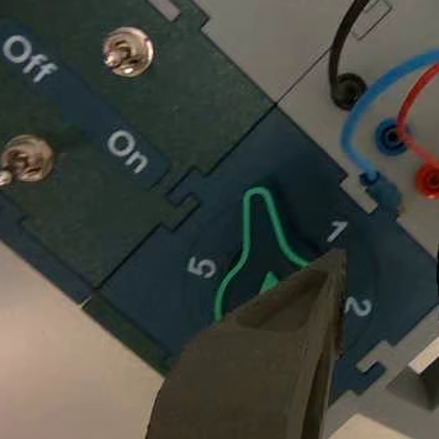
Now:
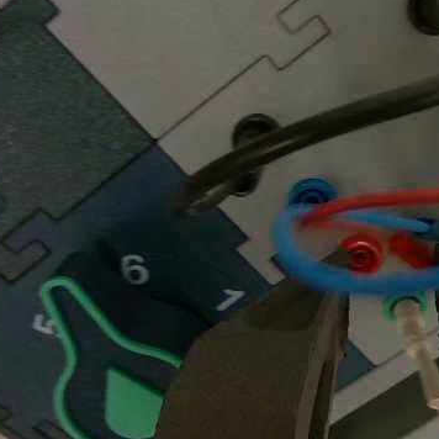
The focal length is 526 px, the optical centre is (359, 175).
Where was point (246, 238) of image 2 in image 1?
[346, 175]
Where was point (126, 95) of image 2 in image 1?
[254, 72]
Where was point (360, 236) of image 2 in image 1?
[432, 163]
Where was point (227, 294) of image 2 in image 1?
[334, 225]
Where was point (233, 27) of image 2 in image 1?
[325, 14]
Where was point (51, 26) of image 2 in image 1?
[204, 29]
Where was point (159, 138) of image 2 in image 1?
[278, 101]
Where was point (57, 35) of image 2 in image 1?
[208, 34]
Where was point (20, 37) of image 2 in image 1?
[183, 40]
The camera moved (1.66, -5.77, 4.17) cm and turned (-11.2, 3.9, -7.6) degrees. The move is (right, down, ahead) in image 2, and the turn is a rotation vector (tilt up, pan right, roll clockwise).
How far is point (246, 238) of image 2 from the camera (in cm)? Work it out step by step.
Same point in image 1: (346, 175)
Lens distortion: small
Without the rotation = (346, 175) rotated by (11.2, -3.9, 7.6) degrees = (316, 67)
Disparity in y = 67 - 238 = -171 px
Pixels from centre = 67 - 175 = -108 px
Depth = (focal length * move down - pixels from centre * move ahead) / disparity = (526 * (-5.77) - (-108) * 4.17) / (-171) = (-3035.02 - (-450.36)) / (-171) = -2584.66 / (-171) = 15.1 cm
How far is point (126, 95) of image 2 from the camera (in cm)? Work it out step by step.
Same point in image 1: (254, 72)
Lens distortion: small
Without the rotation = (254, 72) rotated by (11.2, -3.9, 7.6) degrees = (231, -60)
Disparity in y = -60 - 95 = -155 px
Pixels from centre = -60 - 175 = -235 px
Depth = (focal length * move down - pixels from centre * move ahead) / disparity = (526 * (-5.77) - (-235) * 4.17) / (-155) = (-3035.02 - (-979.95)) / (-155) = -2055.07 / (-155) = 13.3 cm
